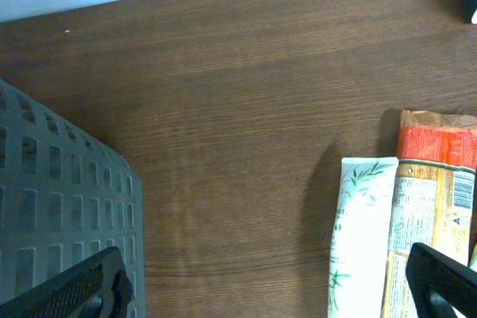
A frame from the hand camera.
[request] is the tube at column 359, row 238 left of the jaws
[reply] No
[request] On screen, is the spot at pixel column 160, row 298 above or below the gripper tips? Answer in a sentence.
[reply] In the picture, the spot at pixel column 160, row 298 is below the gripper tips.
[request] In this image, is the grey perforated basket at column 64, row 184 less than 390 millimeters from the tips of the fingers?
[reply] Yes
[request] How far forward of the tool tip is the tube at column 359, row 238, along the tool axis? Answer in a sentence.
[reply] For the fingertips to be even with the tube at column 359, row 238, the arm must advance 160 millimeters.
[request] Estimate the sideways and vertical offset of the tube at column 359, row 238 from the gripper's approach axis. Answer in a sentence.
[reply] To center the tube at column 359, row 238 on the tool axis, the gripper moves 96 millimeters to the right and 131 millimeters down.
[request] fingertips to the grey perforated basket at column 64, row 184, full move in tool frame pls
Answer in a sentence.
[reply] In the gripper's own frame, the offset from the fingertips to the grey perforated basket at column 64, row 184 is 155 millimeters to the left, 40 millimeters down and 116 millimeters forward.
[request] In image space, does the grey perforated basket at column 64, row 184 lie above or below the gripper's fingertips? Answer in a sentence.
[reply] In the shot, the grey perforated basket at column 64, row 184 is above the gripper's fingertips.
